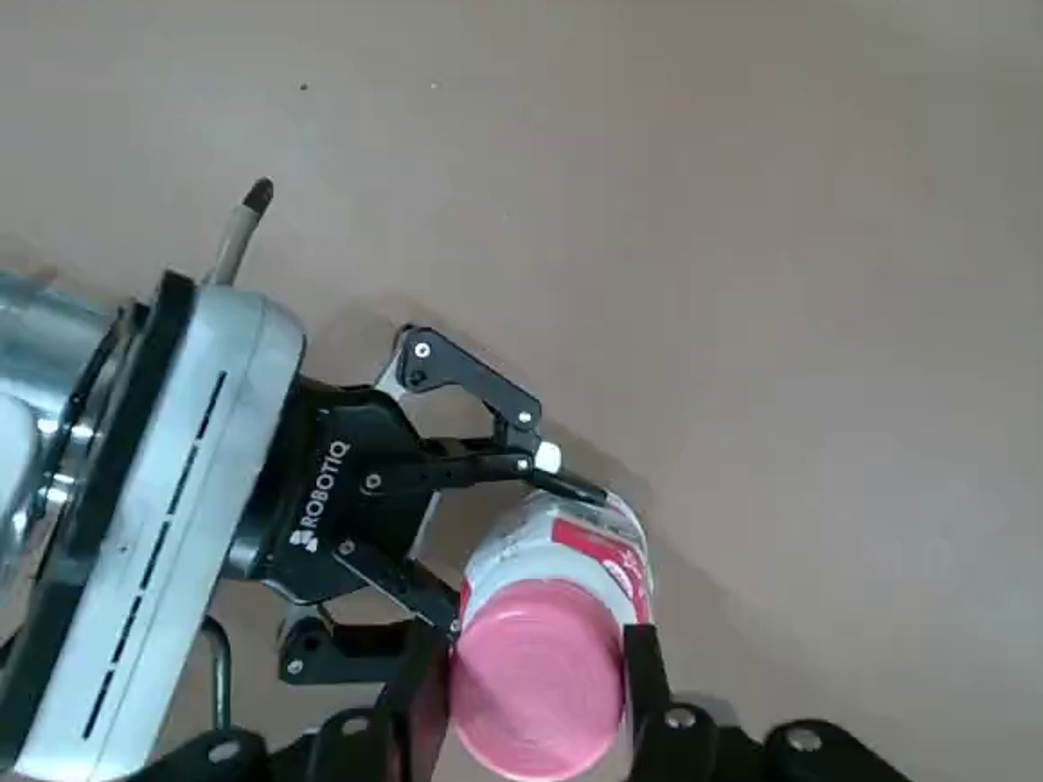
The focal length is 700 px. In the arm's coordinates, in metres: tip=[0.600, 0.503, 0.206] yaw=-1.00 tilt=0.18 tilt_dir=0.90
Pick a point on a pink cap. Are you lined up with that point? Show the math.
Pink cap: pixel (536, 675)
Where the gripper would land: (539, 653)
Gap right in the image ≈ 0.001 m
Gap up in the image ≈ 0.002 m
Image right, in the arm's axes = (cos(yaw), sin(yaw)) = (cos(-1.00), sin(-1.00)) = (0.540, -0.841)
Image up, in the arm's axes = (-sin(yaw), cos(yaw)) = (0.841, 0.540)
Move = gap right · image right + gap up · image up = 0.001 · (0.540, -0.841) + 0.002 · (0.841, 0.540) = (0.002, 0.000) m
New position = tip + move = (0.600, 0.503) + (0.002, 0.000) = (0.602, 0.503) m
Length of the move = √(0.002² + 0.000²) = 0.002 m
Lined up (within 0.02 m)? 0.002 < 0.02, so yes
